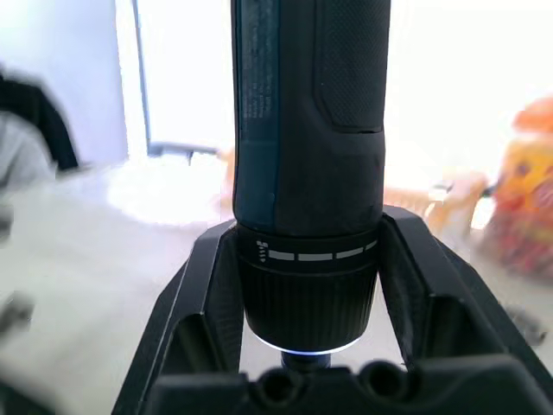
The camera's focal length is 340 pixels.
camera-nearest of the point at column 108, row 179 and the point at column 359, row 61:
point at column 359, row 61
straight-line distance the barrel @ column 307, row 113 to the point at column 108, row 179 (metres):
0.78
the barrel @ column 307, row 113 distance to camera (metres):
0.07
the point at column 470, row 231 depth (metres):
0.42
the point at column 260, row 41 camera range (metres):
0.07
